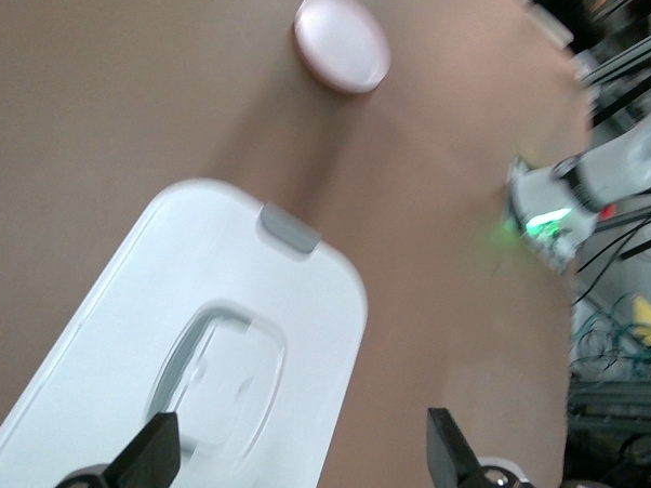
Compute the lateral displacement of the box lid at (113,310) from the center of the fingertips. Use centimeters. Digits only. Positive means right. -16.0
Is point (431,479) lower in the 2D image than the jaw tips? yes
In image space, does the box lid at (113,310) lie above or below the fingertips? above
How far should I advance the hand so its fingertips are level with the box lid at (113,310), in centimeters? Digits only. 16.0
